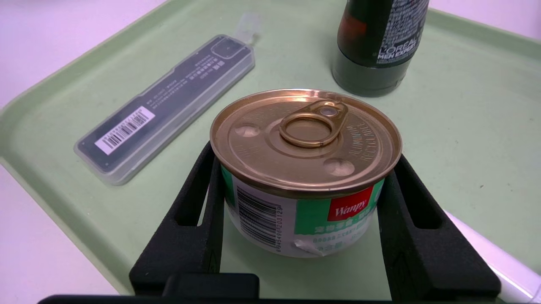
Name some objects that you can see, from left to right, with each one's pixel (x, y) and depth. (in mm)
1. plastic case: [116, 150], 150 mm
2. black bottle: [378, 40], 141 mm
3. green tray: [466, 110], 171 mm
4. white tube: [520, 283], 109 mm

